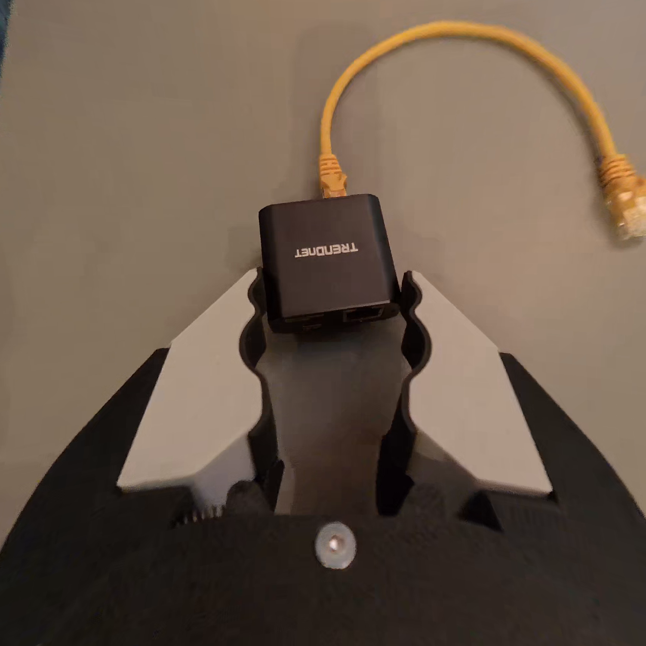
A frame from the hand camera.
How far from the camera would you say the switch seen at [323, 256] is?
13.5 cm
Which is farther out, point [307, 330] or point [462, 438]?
Point [307, 330]
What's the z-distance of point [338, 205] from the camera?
14.3 cm
